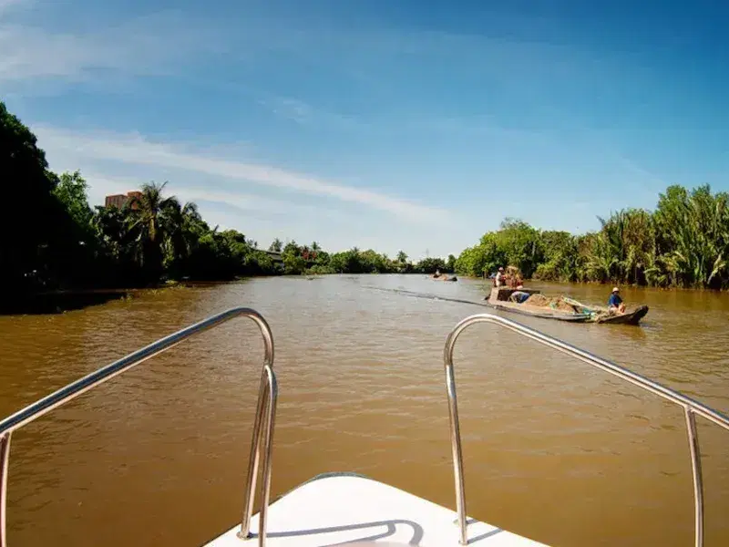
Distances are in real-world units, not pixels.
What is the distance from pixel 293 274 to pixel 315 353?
188 feet

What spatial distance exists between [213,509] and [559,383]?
230 inches

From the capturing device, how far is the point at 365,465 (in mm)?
4549

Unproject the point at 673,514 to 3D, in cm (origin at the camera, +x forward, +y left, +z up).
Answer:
(392, -250, -196)

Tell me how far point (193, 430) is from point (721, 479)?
5.38m

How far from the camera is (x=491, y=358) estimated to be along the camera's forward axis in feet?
31.2

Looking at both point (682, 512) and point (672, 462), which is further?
point (672, 462)

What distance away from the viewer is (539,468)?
462 centimetres

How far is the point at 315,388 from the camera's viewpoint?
6.96 m

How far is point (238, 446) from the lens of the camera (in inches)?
194

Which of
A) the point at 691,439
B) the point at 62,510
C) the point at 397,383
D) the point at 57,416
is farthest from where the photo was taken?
the point at 397,383

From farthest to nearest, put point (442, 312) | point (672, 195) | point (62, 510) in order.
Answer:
point (672, 195)
point (442, 312)
point (62, 510)

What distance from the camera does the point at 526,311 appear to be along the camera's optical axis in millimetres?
16480

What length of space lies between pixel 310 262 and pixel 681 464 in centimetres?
7581

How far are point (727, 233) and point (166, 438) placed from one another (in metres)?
34.0

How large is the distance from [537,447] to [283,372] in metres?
4.32

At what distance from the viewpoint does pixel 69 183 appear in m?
32.2

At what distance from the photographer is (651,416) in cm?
620

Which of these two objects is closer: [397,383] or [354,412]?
[354,412]

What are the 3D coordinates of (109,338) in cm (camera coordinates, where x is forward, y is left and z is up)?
(1080, 607, -155)

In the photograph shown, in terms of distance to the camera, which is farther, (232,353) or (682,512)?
(232,353)

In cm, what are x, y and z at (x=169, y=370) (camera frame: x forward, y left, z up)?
(798, 342, -170)

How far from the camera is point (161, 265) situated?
35117mm
